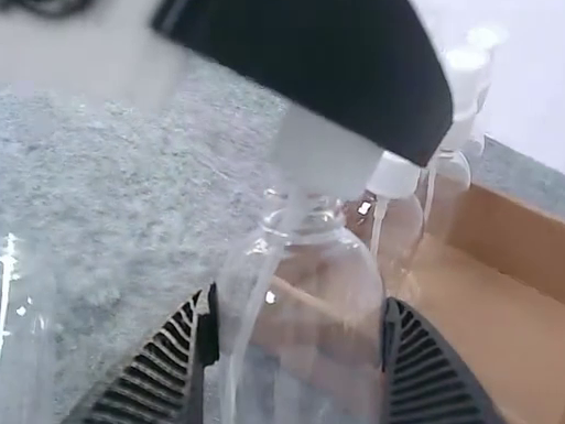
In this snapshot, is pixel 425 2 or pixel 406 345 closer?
pixel 406 345

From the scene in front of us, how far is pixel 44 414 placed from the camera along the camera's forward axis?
21.0 centimetres

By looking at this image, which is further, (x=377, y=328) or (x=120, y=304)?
(x=120, y=304)

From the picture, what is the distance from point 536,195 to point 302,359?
1.134 ft

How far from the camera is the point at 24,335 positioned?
237mm

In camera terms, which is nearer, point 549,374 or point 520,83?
point 549,374

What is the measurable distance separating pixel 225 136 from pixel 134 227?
0.124m

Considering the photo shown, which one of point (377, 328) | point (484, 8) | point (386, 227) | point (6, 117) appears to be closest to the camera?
point (377, 328)

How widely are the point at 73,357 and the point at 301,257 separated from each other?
0.531 ft

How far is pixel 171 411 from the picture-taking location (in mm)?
88

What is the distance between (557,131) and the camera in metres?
0.422

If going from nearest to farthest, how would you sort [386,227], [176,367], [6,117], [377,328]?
[176,367]
[377,328]
[386,227]
[6,117]

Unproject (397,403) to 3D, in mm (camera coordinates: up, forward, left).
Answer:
(-35, 90, -21)

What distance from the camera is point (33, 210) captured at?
0.300 metres

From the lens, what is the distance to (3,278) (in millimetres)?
260

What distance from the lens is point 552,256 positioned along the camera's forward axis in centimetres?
29.3

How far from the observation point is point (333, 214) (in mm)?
113

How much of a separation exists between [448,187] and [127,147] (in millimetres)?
232

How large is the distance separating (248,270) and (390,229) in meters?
0.100

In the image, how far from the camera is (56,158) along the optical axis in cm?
34.0

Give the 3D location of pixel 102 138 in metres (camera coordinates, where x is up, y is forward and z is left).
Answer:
(0.053, 0.366, 0.129)

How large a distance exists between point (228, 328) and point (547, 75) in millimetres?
397

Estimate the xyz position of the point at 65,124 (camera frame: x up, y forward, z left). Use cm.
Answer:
(6.4, 37.2, 15.8)
